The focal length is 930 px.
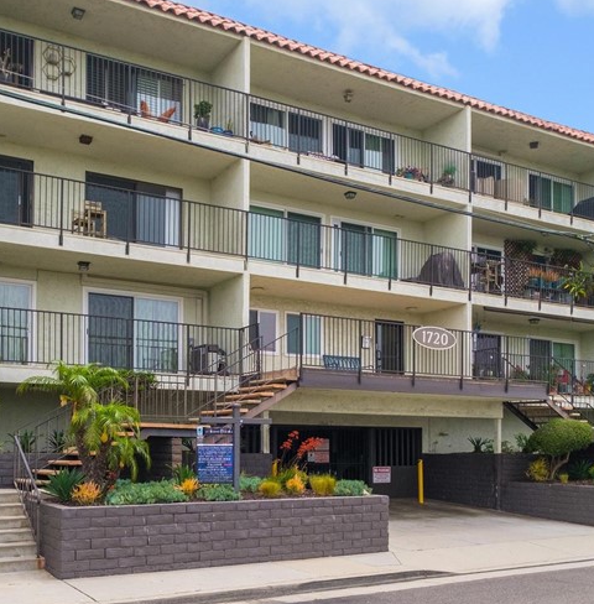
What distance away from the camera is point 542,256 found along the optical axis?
29.6m

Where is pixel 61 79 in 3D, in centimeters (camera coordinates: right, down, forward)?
(-512, -483, 1999)

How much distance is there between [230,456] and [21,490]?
3.66 metres

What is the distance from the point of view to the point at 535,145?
94.2 ft

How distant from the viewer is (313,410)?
66.3 feet

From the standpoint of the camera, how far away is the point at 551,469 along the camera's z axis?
22.5 m

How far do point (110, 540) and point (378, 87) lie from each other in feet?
49.6

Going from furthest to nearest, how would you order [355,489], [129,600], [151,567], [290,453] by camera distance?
[290,453] > [355,489] > [151,567] > [129,600]

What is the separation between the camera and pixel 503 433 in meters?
29.0

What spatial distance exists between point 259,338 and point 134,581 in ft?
28.1

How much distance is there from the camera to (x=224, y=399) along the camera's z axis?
64.7 ft

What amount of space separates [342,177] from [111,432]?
11493 millimetres

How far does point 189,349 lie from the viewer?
20308 mm

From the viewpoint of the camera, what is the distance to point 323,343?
24224 millimetres

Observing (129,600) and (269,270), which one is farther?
(269,270)

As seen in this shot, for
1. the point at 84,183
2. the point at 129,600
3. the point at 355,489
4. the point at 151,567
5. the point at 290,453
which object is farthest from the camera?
the point at 290,453

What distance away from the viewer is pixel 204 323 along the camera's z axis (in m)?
22.3

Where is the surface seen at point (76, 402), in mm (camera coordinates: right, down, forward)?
(-3287, 1496, 13865)

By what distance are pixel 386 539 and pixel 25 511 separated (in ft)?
18.7

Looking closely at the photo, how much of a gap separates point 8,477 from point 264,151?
950 centimetres

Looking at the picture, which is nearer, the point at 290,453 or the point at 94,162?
the point at 94,162

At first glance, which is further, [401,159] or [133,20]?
[401,159]

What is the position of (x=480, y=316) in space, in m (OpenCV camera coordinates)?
(5.45, 0.41, 27.77)
